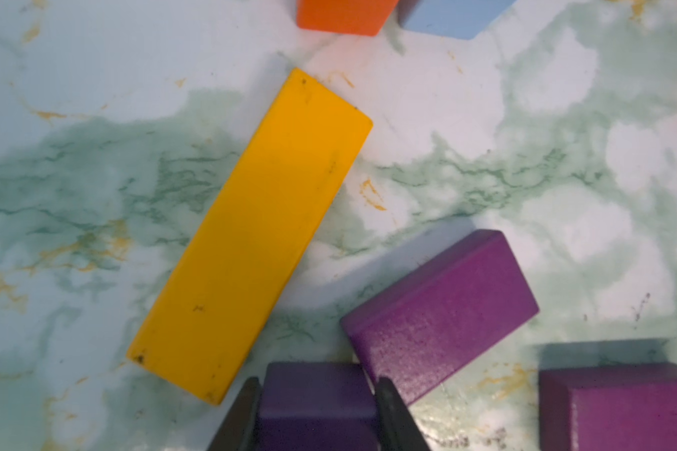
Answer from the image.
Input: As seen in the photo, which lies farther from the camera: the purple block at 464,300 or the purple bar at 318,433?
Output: purple block
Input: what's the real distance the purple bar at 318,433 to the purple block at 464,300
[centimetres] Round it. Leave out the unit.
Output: 6
